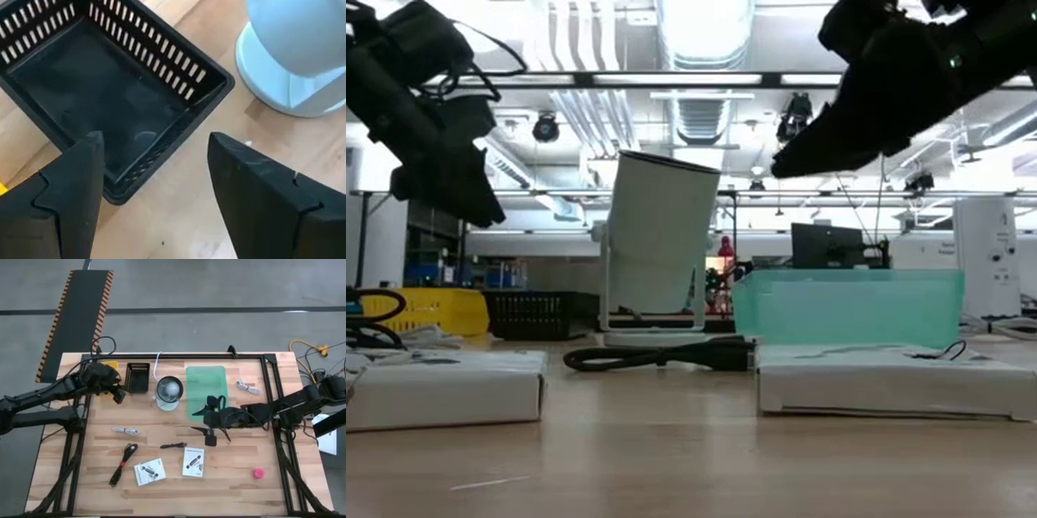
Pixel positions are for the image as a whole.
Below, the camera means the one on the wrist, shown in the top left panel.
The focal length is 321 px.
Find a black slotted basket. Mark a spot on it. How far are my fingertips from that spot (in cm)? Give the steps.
Where the fingertips would meet: at (158, 146), depth: about 11.0 cm
Black slotted basket: at (97, 77), depth: about 26.6 cm
Ahead = object depth - fingertip depth = 26.6 - 11.0 = 15.6 cm
Right of the fingertips: about -3.6 cm
Down from the fingertips: about -2.9 cm
Straight-line distance = sqrt(ahead^2 + right^2 + down^2) = sqrt(15.6^2 + (-3.6)^2 + (-2.9)^2) = 16.3 cm
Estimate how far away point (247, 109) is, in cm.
26.3
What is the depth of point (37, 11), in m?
0.248
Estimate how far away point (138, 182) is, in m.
0.177
